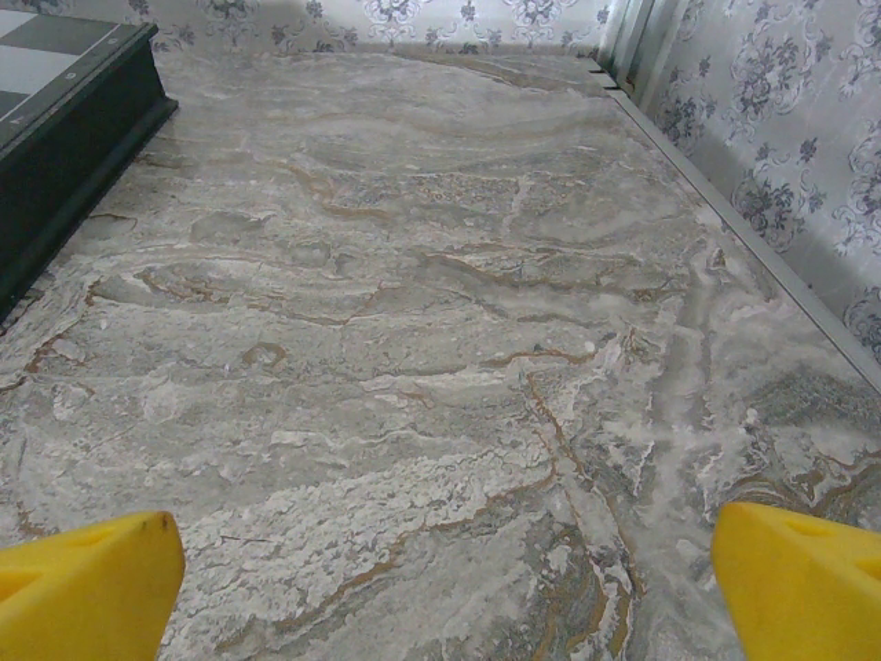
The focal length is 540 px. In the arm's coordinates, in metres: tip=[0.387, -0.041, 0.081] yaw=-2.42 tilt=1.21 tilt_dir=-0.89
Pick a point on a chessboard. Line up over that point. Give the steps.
Chessboard: at (62, 102)
Going straight down, the gripper lands at: (427, 636)
Error right in the image ≈ -0.152 m
Error up in the image ≈ 0.179 m
Image right, in the arm's axes = (cos(yaw), sin(yaw)) = (cos(-2.42), sin(-2.42)) = (-0.751, -0.661)
Image up, in the arm's axes = (-sin(yaw), cos(yaw)) = (0.661, -0.751)
Move = error right * image right + error up * image up = -0.152 * (-0.751, -0.661) + 0.179 * (0.661, -0.751) = (0.232, -0.034) m
Target = tip + move = (0.387, -0.041) + (0.232, -0.034) = (0.619, -0.075) m
Length of the move = sqrt(0.232^2 + (-0.034)^2) = 0.234 m
Lined up before moving (within 0.02 m)? 0.234 >= 0.02, so no
